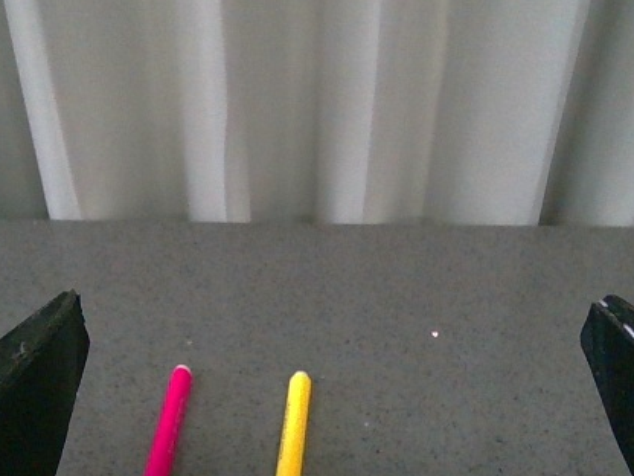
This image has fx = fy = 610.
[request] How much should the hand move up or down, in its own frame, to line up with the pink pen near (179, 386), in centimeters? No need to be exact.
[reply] Down: 28 cm.
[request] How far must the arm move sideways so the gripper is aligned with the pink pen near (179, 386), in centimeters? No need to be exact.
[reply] Left: 8 cm.
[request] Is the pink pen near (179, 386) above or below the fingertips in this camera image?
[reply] Below.
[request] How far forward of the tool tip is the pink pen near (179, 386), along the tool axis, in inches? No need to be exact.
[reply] 9 in.
